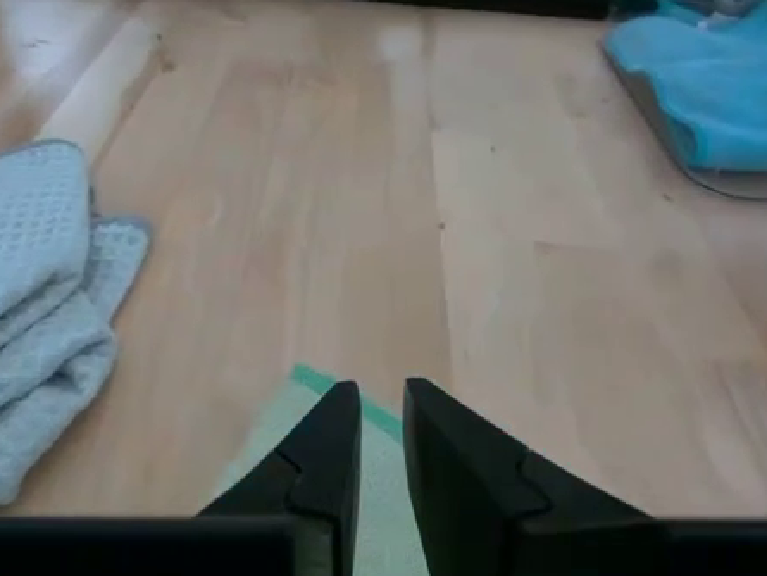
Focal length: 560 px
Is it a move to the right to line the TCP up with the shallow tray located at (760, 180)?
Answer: Yes.
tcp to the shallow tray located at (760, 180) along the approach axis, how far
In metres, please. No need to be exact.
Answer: The shallow tray located at (760, 180) is 0.23 metres ahead.
